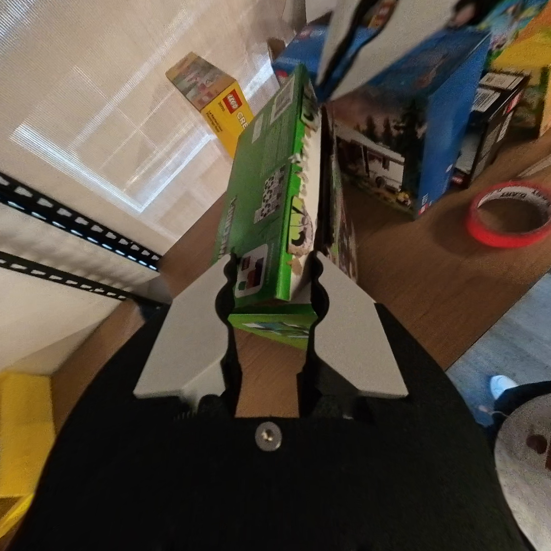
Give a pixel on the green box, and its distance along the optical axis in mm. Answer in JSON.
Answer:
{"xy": [262, 190], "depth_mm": 155}

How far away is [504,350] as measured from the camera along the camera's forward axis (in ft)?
3.80

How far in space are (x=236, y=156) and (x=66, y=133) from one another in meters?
0.39

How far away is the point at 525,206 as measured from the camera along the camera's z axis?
0.34 m

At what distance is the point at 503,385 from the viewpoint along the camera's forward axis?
109.7cm

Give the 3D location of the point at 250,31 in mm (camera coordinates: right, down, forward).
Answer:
(-50, -499, 473)

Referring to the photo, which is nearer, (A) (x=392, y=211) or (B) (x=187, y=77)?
(B) (x=187, y=77)

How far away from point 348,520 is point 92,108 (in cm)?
58.1

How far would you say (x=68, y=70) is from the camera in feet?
1.16

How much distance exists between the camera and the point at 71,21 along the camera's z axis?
0.33 m

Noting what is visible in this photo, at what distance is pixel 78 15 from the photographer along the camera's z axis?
1.087 ft

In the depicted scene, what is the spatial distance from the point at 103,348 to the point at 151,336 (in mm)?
685

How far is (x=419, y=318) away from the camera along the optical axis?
1.119 feet

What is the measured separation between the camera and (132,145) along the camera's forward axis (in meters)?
0.46

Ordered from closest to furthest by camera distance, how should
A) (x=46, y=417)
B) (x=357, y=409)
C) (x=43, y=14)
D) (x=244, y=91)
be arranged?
(x=357, y=409) < (x=43, y=14) < (x=244, y=91) < (x=46, y=417)

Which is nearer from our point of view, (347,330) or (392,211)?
(347,330)

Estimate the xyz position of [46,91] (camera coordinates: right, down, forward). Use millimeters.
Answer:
(-350, -282, 354)

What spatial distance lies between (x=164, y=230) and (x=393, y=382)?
25.29 inches
